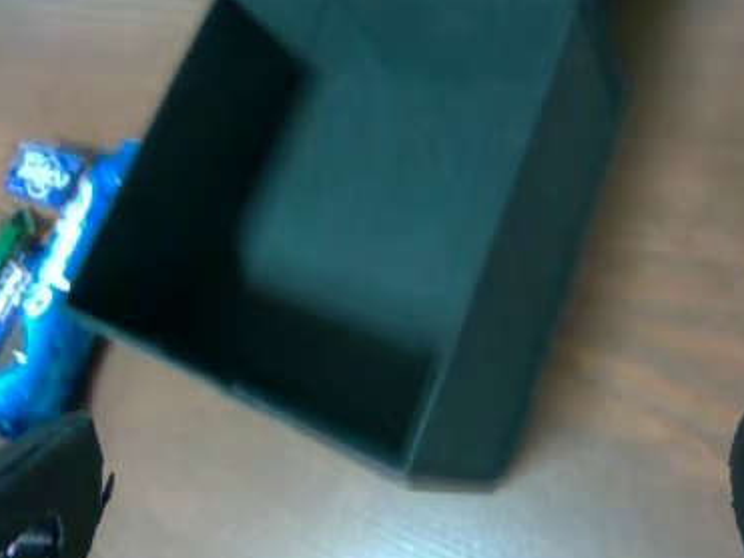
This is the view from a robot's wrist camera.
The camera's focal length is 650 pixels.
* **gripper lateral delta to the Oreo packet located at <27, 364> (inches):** 8.3 left
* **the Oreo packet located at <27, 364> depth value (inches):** 14.0
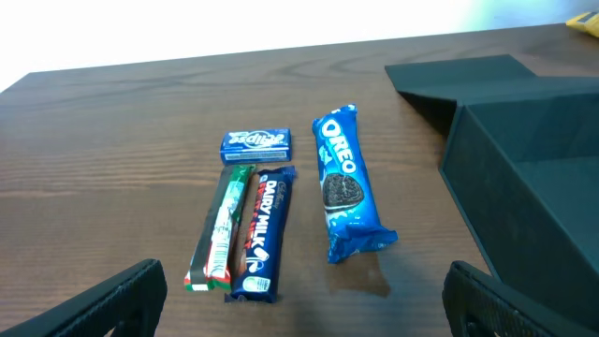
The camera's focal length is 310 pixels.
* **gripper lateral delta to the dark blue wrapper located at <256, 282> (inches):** 1.3 left
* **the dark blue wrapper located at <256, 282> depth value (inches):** 8.9
